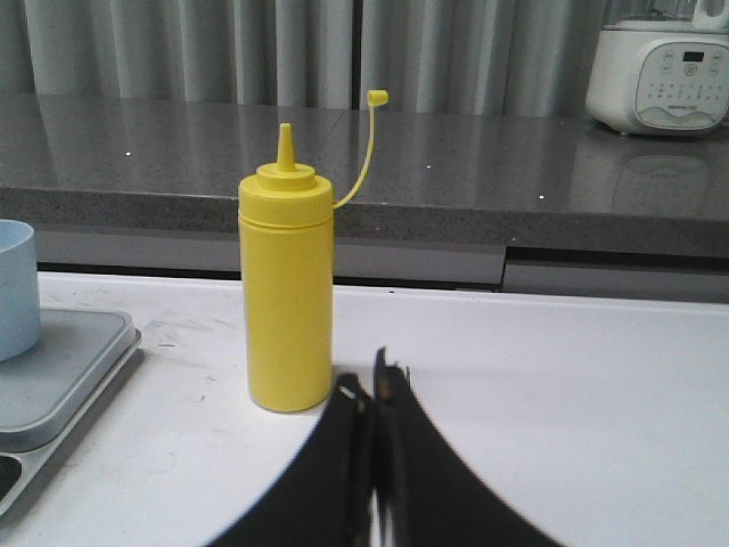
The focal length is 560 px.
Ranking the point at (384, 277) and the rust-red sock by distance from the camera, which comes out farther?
I can't see the rust-red sock here.
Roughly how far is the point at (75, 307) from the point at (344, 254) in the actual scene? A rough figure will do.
27 centimetres.
